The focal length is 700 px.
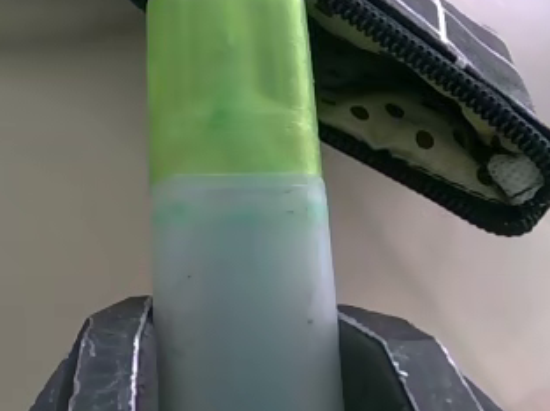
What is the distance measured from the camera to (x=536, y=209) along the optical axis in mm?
164

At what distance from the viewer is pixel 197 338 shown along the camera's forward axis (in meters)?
0.083

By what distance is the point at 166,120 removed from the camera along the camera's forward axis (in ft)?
0.308

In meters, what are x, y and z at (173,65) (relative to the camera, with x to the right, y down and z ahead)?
(-0.014, -0.019, 0.096)

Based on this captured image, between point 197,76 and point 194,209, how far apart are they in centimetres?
1.9

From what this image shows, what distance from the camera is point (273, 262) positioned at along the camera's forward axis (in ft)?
0.287

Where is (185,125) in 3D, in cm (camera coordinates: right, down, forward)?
(-1.2, -1.1, 9.3)

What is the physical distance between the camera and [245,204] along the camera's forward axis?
0.090 m

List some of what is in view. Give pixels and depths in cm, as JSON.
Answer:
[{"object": "chunky highlighter", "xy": [239, 283], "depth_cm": 8.6}]

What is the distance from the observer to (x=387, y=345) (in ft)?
0.256

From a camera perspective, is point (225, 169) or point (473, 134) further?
point (473, 134)

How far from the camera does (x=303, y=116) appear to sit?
0.316ft

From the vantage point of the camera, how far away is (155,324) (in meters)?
0.086

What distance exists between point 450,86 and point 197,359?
0.091m

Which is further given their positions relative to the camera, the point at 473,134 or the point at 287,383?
the point at 473,134

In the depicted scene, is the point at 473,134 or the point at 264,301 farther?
the point at 473,134
